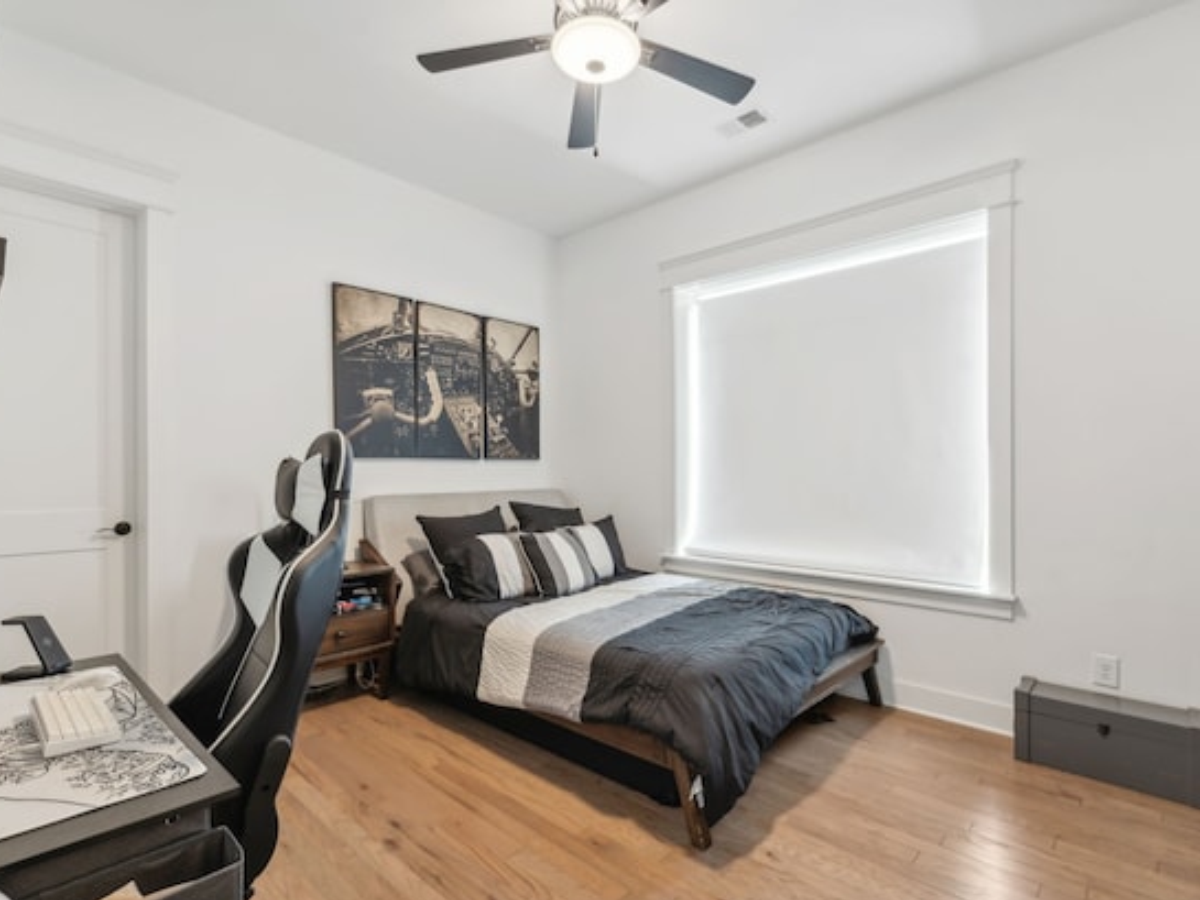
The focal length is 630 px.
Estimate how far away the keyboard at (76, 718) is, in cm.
105.6
